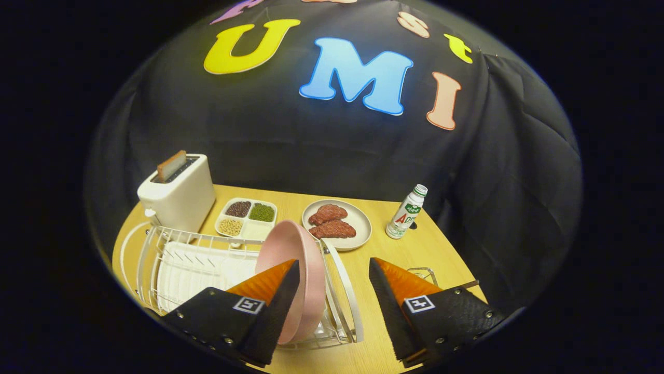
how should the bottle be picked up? grip it gently around the body and keep it upright
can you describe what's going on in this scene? a two-fingered gripper is reaching over a wooden table with kitchen things on it, including a toaster, a divided tray of small bits of food, a plate of meat, a bottle and a wire rack holding something pink and round. behind the table hangs a black cloth with big colourful letters on it.
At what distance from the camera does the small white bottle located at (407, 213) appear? 44.4 centimetres
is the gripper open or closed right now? it's open
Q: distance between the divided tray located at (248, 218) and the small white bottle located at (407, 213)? 44.3 centimetres
